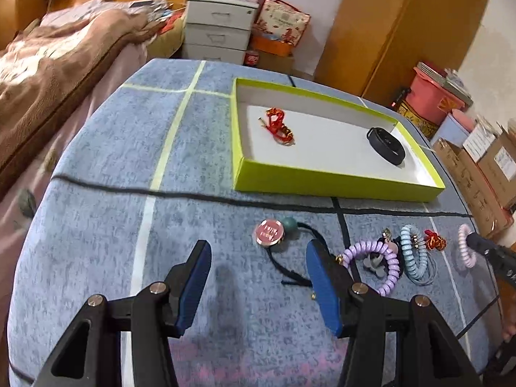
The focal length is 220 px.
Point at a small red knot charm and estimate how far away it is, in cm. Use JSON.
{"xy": [282, 133], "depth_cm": 24.0}
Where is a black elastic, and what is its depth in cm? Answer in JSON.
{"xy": [382, 141], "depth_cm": 26.8}
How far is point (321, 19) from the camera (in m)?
1.30
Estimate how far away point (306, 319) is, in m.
0.12
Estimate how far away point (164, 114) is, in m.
0.22
